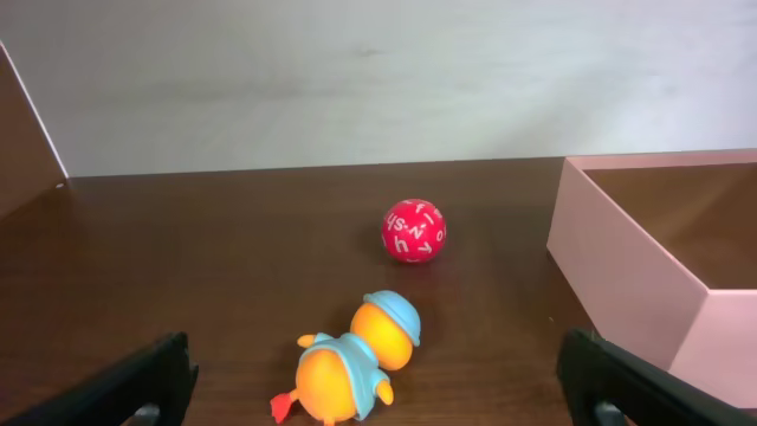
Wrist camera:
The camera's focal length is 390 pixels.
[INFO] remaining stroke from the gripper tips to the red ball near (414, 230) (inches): 10.0
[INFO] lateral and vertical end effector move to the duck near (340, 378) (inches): 0.9 left; 4.9 down
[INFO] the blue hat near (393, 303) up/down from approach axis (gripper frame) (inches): 4.5 down
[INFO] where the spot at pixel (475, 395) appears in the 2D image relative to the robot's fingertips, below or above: below
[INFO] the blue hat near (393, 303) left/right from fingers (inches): 0.4 right
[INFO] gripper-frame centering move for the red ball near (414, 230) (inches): 1.3 right; 4.1 down
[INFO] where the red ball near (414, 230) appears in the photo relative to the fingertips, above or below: above
